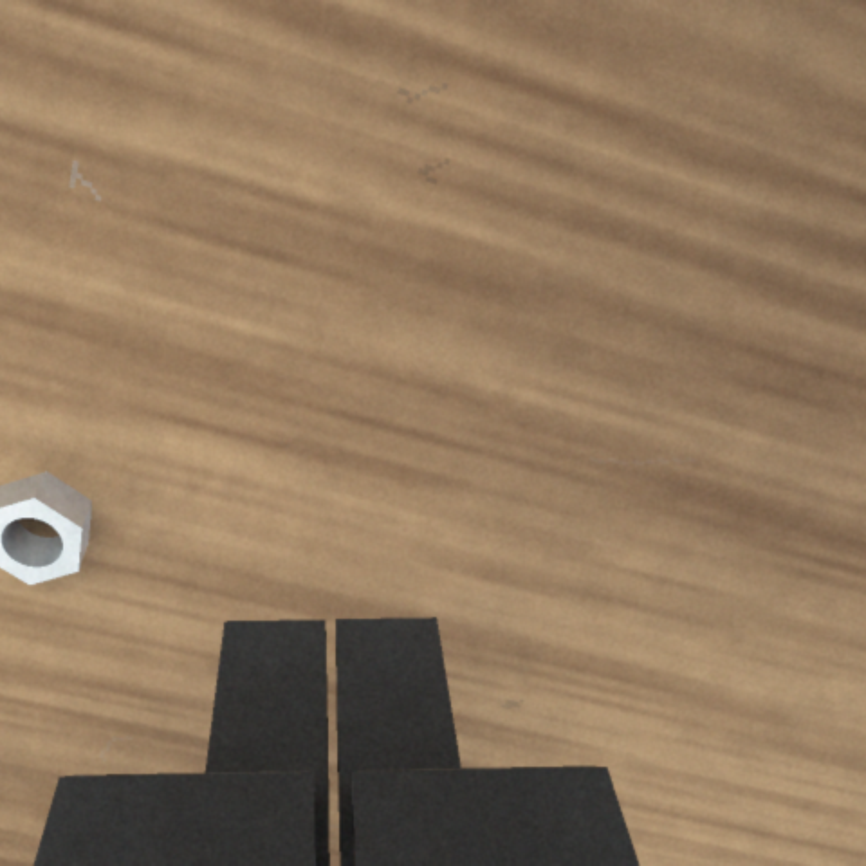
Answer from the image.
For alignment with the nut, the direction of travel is left.
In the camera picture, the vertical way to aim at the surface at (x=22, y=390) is up.
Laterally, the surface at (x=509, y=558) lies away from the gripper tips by 1.0 inches to the right.
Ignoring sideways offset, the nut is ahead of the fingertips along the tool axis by 1.3 inches.
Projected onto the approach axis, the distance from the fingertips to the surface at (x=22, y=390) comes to 1.4 inches.
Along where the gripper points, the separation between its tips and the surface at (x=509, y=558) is 1.4 inches.
